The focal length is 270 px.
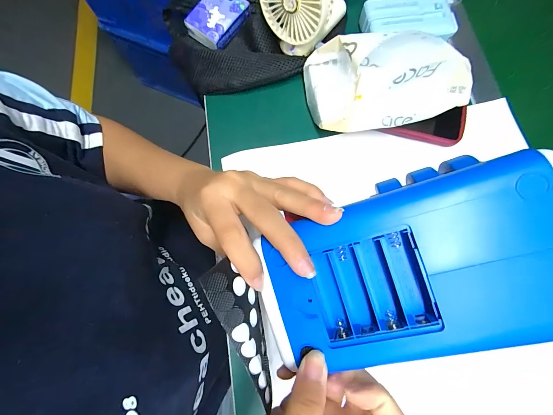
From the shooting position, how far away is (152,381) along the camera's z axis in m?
0.189

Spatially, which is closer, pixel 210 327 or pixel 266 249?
pixel 266 249

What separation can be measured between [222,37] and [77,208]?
28.5 cm

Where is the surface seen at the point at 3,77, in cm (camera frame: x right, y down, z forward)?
(-24.4, -11.6, 24.1)

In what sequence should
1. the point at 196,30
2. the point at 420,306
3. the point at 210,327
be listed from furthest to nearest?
the point at 196,30, the point at 210,327, the point at 420,306

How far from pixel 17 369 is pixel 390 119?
1.208 ft

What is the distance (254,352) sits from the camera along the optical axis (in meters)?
0.164

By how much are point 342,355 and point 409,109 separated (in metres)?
0.267

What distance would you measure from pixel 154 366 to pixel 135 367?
0.66 inches

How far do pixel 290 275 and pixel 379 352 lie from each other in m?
0.067

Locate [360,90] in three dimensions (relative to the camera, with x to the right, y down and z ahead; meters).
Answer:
(0.087, -0.121, 0.279)

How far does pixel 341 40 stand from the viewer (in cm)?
30.6

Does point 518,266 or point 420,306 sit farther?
point 420,306

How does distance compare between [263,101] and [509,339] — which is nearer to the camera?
[509,339]

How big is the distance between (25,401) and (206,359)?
14.5cm

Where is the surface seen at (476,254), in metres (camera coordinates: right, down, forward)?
(0.104, 0.025, 0.141)

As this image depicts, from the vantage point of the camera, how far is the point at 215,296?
154mm

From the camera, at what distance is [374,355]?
0.158 metres

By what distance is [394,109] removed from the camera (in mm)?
300

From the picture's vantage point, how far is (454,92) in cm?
30.3

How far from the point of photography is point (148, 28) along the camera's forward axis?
2.904 feet

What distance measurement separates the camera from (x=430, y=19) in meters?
0.364

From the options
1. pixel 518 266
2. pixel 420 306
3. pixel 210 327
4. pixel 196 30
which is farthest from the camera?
pixel 196 30
